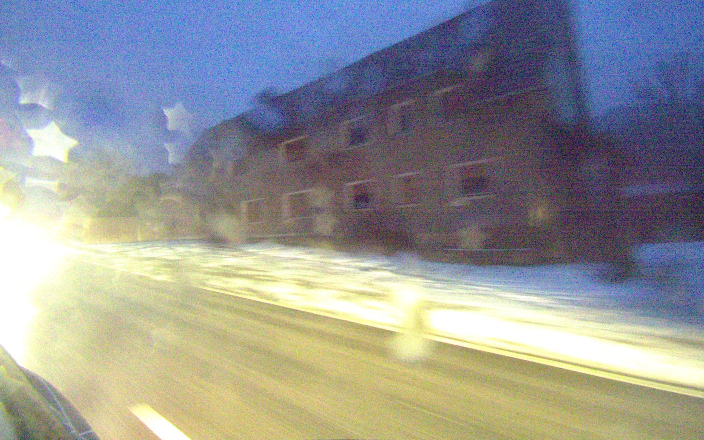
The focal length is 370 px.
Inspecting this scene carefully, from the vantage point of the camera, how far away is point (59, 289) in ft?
29.7

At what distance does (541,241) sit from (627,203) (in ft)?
102

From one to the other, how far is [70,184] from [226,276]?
77.7 meters

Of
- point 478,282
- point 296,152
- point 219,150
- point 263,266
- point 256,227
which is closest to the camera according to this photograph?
point 478,282

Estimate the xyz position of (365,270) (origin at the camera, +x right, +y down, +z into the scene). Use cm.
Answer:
(54, 146, 1064)

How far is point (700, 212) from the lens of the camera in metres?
34.1

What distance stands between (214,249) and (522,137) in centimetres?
1407

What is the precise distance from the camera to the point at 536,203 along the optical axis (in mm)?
11920

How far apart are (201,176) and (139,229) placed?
29.1 feet

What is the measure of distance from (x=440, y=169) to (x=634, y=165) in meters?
9.78

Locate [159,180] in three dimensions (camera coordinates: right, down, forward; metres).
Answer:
(-20.47, -4.06, 39.96)

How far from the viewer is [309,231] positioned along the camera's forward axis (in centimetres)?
1733

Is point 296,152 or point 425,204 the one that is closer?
point 425,204

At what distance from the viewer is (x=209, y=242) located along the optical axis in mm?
23207

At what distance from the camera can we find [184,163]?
2938cm

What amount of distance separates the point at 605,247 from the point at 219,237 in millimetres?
21333

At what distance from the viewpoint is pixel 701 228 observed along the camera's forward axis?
3404cm

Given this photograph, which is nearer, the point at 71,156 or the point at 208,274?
the point at 208,274

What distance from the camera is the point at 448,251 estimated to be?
1248 centimetres

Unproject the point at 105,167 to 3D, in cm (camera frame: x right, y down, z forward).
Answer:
(-4688, -965, 7103)

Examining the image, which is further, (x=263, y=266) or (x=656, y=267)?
(x=656, y=267)

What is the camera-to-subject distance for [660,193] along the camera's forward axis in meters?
32.8

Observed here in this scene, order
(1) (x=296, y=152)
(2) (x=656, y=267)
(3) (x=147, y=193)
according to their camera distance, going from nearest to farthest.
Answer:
(2) (x=656, y=267) → (1) (x=296, y=152) → (3) (x=147, y=193)
